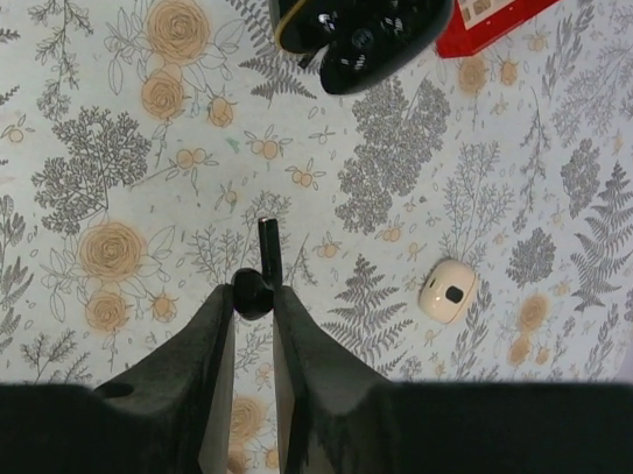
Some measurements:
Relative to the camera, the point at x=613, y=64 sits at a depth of 493 mm.
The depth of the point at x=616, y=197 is 544 mm.
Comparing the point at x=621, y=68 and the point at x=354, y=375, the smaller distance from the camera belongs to the point at x=354, y=375.
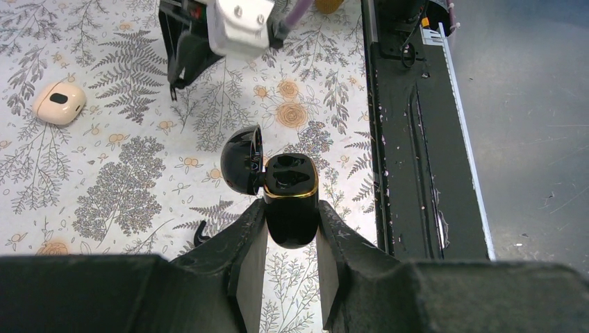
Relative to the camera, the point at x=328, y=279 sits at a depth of 95 mm.
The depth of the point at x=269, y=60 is 433 mm.
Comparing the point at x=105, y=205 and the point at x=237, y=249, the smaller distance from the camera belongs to the point at x=237, y=249.
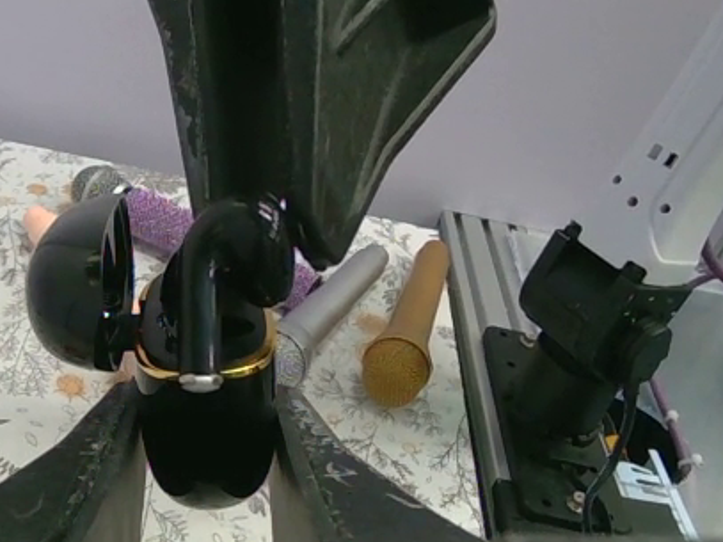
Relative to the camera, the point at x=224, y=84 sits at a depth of 125 mm.
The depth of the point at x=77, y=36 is 736 mm.
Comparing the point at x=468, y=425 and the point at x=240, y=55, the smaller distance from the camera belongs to the point at x=240, y=55.
